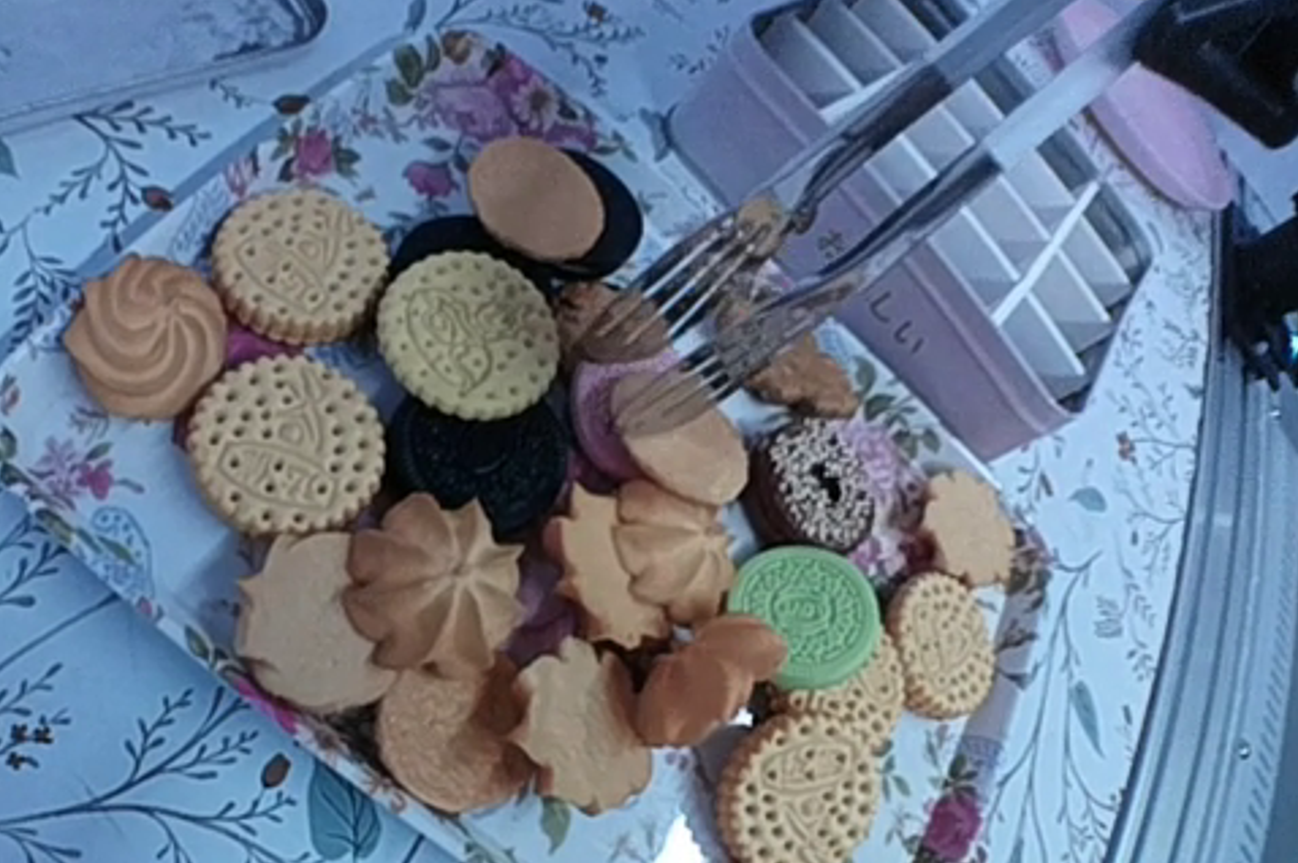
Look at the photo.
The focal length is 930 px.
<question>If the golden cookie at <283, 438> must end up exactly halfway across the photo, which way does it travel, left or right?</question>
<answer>right</answer>
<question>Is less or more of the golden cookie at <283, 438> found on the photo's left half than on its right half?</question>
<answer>more</answer>
